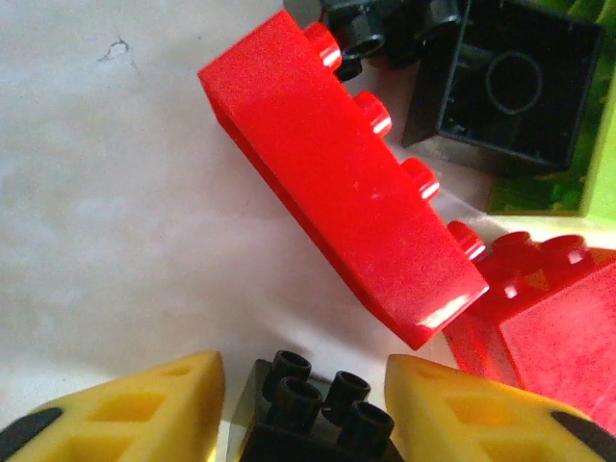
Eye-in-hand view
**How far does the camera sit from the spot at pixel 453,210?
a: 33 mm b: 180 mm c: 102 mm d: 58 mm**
c: 102 mm

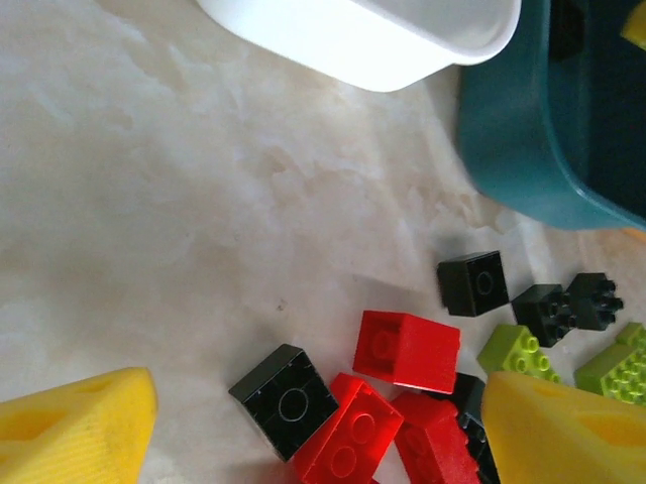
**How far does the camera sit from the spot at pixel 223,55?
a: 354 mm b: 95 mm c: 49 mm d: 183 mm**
d: 183 mm

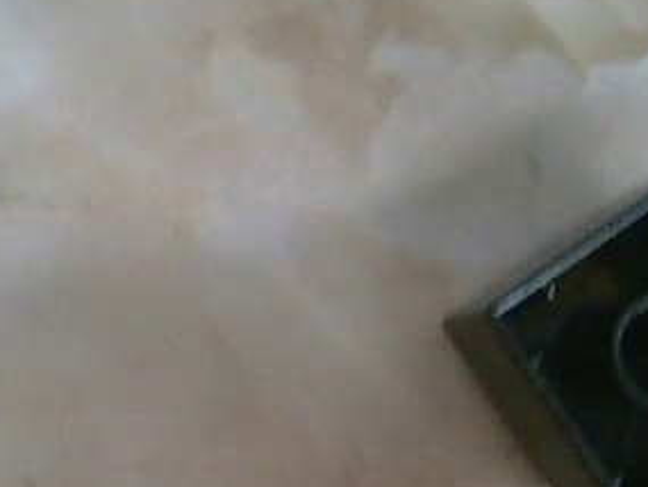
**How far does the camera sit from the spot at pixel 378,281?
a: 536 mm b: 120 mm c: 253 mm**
b: 120 mm

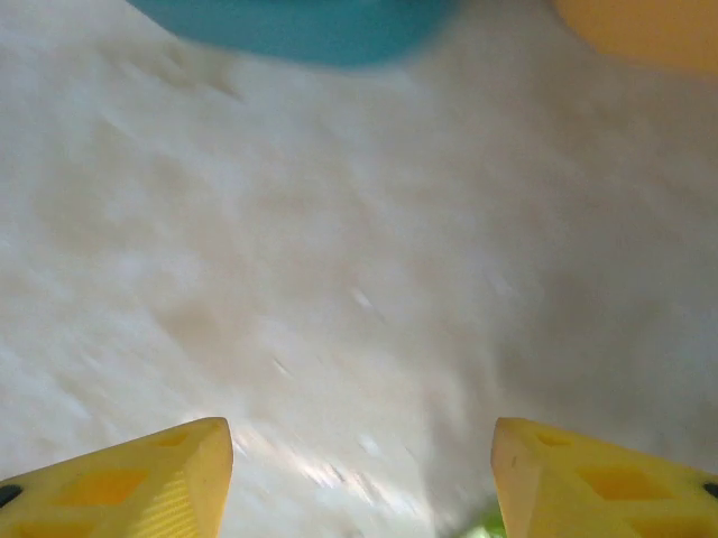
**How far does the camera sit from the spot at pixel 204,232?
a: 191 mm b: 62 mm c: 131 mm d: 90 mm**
a: 191 mm

